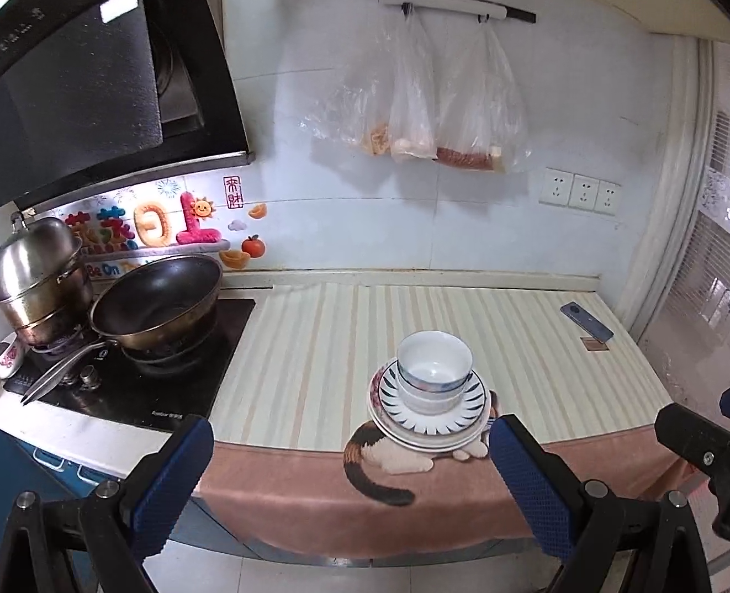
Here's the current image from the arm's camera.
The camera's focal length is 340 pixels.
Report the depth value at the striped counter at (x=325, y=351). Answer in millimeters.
650 mm
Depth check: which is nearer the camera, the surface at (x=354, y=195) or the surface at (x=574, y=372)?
the surface at (x=574, y=372)
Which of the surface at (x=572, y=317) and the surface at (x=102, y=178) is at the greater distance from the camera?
the surface at (x=572, y=317)
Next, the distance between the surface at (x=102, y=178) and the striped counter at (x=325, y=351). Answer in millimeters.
671 mm
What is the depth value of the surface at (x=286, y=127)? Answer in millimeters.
640 mm
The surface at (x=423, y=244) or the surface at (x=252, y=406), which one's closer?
the surface at (x=252, y=406)
